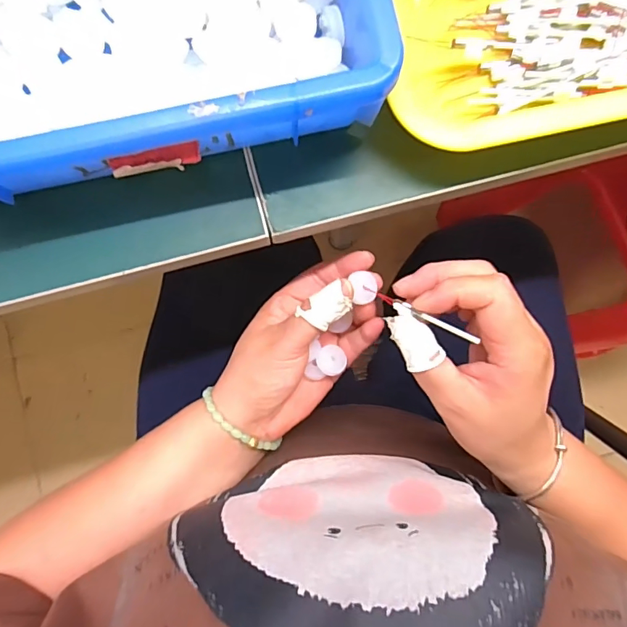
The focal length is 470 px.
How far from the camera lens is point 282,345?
0.965 ft

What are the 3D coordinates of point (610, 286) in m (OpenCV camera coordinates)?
(0.566, -0.052, 0.894)

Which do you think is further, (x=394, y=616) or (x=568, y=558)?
(x=568, y=558)

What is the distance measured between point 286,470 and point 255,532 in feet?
0.24

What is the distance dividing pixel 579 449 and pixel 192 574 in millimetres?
237

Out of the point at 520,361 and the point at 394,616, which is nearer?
the point at 394,616

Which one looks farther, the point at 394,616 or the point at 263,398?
the point at 263,398

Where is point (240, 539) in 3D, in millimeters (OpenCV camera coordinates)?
(-36, 112, 233)

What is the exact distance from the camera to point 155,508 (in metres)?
0.30

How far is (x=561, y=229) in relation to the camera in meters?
0.95

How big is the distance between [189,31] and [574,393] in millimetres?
482

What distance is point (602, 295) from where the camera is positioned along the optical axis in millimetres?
913

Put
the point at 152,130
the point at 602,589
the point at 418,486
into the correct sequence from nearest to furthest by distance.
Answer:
1. the point at 152,130
2. the point at 602,589
3. the point at 418,486

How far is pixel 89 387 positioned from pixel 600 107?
947 millimetres

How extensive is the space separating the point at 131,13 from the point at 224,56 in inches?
2.13

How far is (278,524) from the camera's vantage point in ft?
0.81

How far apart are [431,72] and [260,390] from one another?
8.40 inches

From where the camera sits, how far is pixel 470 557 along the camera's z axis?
0.22 metres

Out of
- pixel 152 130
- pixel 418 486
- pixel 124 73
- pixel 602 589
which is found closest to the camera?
pixel 152 130

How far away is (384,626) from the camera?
0.20 m

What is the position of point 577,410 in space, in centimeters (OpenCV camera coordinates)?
(27.5, 10.0, 48.7)

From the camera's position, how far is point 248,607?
196 millimetres

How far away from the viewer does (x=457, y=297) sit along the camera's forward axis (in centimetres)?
24.5
